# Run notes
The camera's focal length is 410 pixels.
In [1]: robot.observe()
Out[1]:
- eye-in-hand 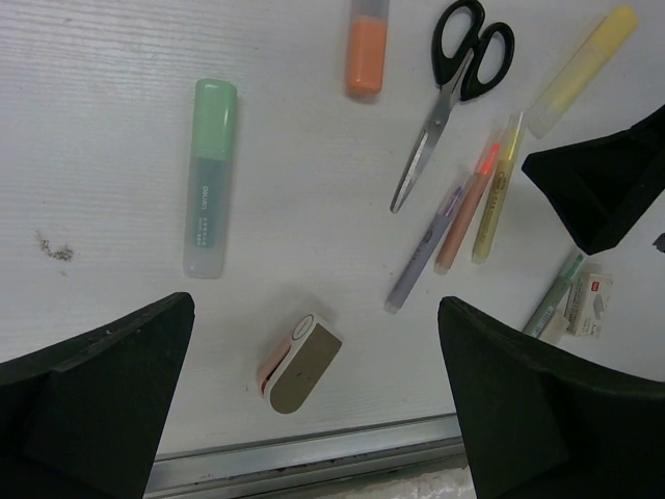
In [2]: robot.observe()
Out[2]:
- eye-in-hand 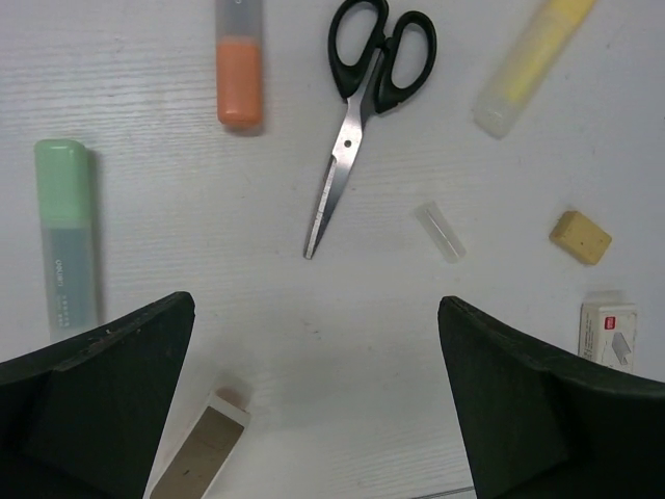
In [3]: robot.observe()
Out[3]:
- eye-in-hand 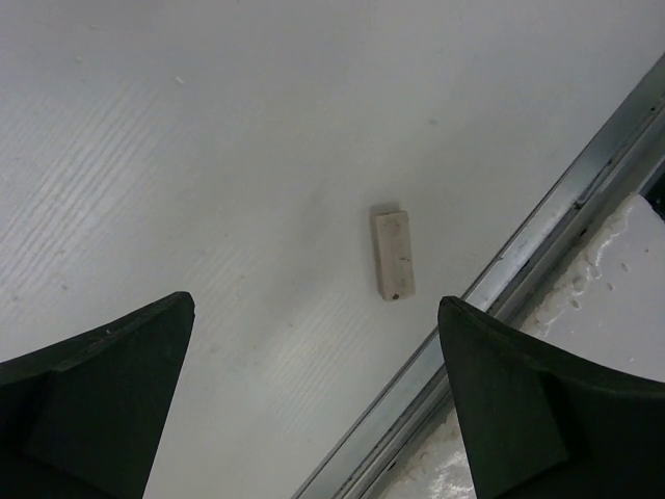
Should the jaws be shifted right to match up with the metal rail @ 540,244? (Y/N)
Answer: Y
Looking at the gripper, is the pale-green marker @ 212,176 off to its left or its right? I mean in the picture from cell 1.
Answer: left
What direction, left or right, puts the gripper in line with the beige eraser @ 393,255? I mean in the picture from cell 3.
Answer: right
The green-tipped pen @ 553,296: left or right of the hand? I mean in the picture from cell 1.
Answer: right
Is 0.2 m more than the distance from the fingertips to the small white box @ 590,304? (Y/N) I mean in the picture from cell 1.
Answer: N
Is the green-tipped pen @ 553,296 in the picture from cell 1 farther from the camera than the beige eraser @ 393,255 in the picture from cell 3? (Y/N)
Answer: Y
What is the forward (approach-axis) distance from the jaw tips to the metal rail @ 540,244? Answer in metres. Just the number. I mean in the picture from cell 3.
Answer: 0.10
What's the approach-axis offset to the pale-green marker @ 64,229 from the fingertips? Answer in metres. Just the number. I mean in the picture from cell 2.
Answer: 0.06
